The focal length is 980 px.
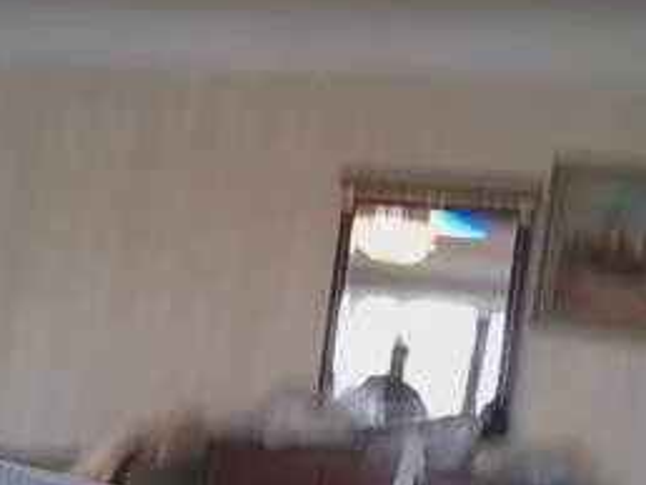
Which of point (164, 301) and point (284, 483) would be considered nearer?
point (284, 483)

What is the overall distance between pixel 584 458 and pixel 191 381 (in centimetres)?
154.1

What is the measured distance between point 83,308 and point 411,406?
4.754ft

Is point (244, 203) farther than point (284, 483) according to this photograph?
Yes

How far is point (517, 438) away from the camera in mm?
3471

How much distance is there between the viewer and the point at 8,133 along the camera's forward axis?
169.67 inches

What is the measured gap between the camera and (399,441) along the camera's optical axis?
3.10 meters

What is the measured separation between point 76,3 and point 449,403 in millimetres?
2220

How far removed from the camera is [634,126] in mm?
3562

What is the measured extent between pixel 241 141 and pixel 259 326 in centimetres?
74.6

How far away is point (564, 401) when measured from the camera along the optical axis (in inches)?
135.92

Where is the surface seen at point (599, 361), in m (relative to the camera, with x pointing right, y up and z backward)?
(0.985, -0.425, -3.444)

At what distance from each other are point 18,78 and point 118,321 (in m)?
1.17

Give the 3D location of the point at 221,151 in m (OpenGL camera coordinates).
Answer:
(-0.403, 0.354, -4.006)

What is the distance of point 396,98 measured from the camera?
3.83 m

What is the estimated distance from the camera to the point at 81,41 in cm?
427.7

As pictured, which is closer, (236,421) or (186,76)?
(236,421)

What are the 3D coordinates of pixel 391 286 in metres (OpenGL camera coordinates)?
(0.258, -0.169, -3.661)

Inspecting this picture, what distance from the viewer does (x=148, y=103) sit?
13.571 ft

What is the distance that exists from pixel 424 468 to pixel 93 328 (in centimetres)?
163.9

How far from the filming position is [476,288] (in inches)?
140.64
